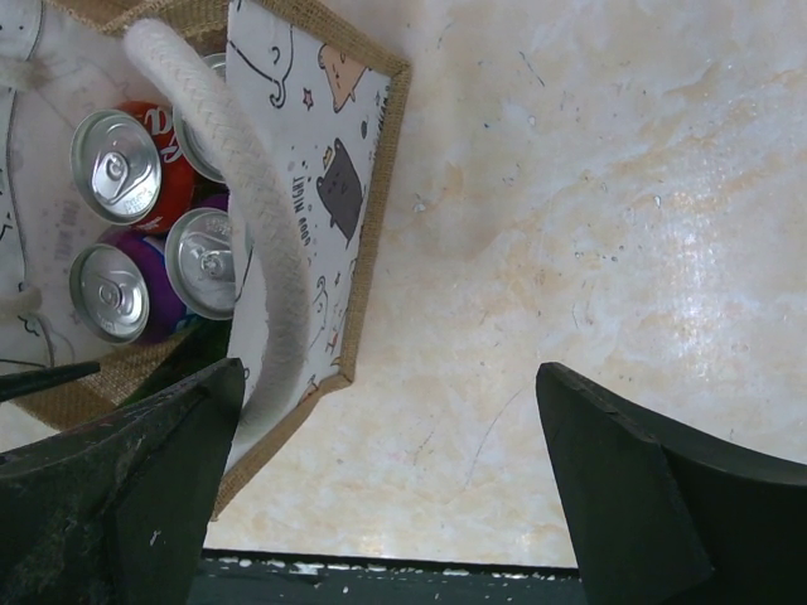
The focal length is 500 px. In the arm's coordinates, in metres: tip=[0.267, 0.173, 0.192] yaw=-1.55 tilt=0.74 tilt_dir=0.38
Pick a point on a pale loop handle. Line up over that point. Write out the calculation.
Pale loop handle: pixel (158, 51)
Spot straight below the gripper: (479, 289)
Gap right in the picture ≈ -0.033 m
Gap up in the picture ≈ 0.079 m
Picture right, in the arm's axes = (cos(yaw), sin(yaw)) = (cos(-1.55), sin(-1.55)) = (0.021, -1.000)
Picture up, in the arm's axes = (-sin(yaw), cos(yaw)) = (1.000, 0.021)
Move = gap right × picture right + gap up × picture up = -0.033 × (0.021, -1.000) + 0.079 × (1.000, 0.021) = (0.078, 0.035) m
Goal = tip + move = (0.267, 0.173) + (0.078, 0.035) = (0.345, 0.208) m
Distance to move = √(0.078² + 0.035²) = 0.085 m
Already lined up (within 0.02 m)? 0.085 ≥ 0.02, so no
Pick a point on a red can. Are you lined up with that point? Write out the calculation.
Red can: pixel (133, 173)
Spot straight below the gripper: (479, 289)
Gap right in the picture ≈ -0.151 m
Gap up in the picture ≈ 0.065 m
Picture right, in the arm's axes = (cos(yaw), sin(yaw)) = (cos(-1.55), sin(-1.55)) = (0.021, -1.000)
Picture up, in the arm's axes = (-sin(yaw), cos(yaw)) = (1.000, 0.021)
Move = gap right × picture right + gap up × picture up = -0.151 × (0.021, -1.000) + 0.065 × (1.000, 0.021) = (0.062, 0.152) m
Goal = tip + move = (0.267, 0.173) + (0.062, 0.152) = (0.329, 0.325) m
Distance to move = √(0.062² + 0.152²) = 0.164 m
Lined up (within 0.02 m)? 0.164 ≥ 0.02, so no
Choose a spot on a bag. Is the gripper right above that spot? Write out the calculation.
Bag: pixel (309, 195)
Spot straight below the gripper: (479, 289)
Gap right in the picture ≈ -0.069 m
Gap up in the picture ≈ 0.055 m
Picture right, in the arm's axes = (cos(yaw), sin(yaw)) = (cos(-1.55), sin(-1.55)) = (0.021, -1.000)
Picture up, in the arm's axes = (-sin(yaw), cos(yaw)) = (1.000, 0.021)
Move = gap right × picture right + gap up × picture up = -0.069 × (0.021, -1.000) + 0.055 × (1.000, 0.021) = (0.054, 0.070) m
Goal = tip + move = (0.267, 0.173) + (0.054, 0.070) = (0.321, 0.243) m
Distance to move = √(0.054² + 0.070²) = 0.088 m
Lined up (within 0.02 m)? 0.088 ≥ 0.02, so no
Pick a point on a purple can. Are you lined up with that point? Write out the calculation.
Purple can: pixel (124, 299)
Spot straight below the gripper: (479, 289)
Gap right in the picture ≈ -0.166 m
Gap up in the picture ≈ 0.002 m
Picture right, in the arm's axes = (cos(yaw), sin(yaw)) = (cos(-1.55), sin(-1.55)) = (0.021, -1.000)
Picture up, in the arm's axes = (-sin(yaw), cos(yaw)) = (1.000, 0.021)
Move = gap right × picture right + gap up × picture up = -0.166 × (0.021, -1.000) + 0.002 × (1.000, 0.021) = (-0.001, 0.166) m
Goal = tip + move = (0.267, 0.173) + (-0.001, 0.166) = (0.266, 0.339) m
Distance to move = √((-0.001)² + 0.166²) = 0.166 m
Lined up (within 0.02 m)? 0.166 ≥ 0.02, so no
